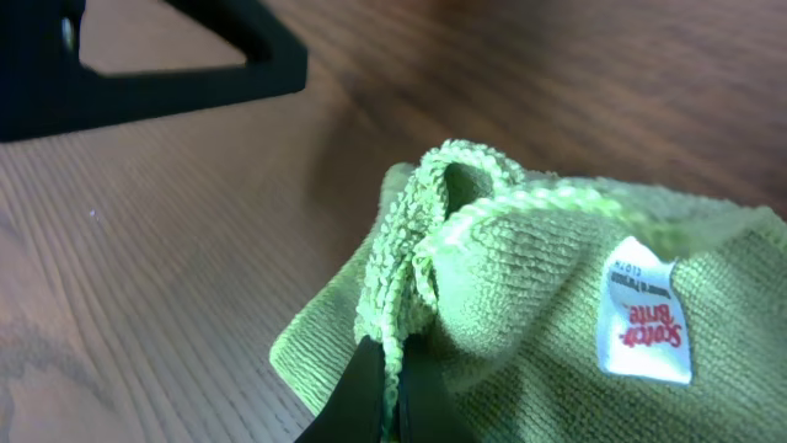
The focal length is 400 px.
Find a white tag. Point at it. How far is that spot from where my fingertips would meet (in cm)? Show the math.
Where the fingertips would meet: pixel (388, 366), depth ≈ 9.5 cm
White tag: pixel (641, 334), depth ≈ 11.7 cm
Forward = object depth − fingertip depth = 11.7 − 9.5 = 2.2 cm
Right of the fingertips ≈ 7.5 cm
Down from the fingertips ≈ -0.1 cm
Straight-line distance = √(forward² + right² + down²) = √(2.2² + 7.5² + (-0.1)²) = 7.8 cm
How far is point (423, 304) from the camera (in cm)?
9.9
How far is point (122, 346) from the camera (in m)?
0.198
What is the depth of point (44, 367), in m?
0.208
